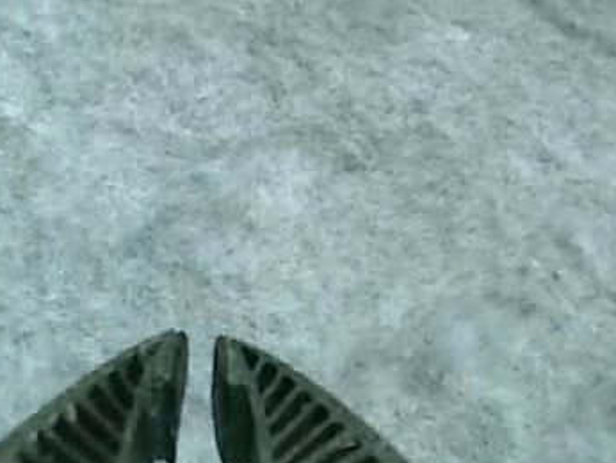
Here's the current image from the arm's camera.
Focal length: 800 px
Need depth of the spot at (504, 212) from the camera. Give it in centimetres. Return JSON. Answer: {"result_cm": 20.4}
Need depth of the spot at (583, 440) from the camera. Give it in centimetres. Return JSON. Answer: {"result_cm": 17.7}
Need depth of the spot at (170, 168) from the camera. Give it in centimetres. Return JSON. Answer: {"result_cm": 19.6}
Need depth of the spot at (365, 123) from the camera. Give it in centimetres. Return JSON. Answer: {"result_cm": 21.2}
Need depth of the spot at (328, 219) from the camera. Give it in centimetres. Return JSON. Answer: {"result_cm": 19.5}
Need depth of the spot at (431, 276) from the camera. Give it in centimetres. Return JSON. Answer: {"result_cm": 19.1}
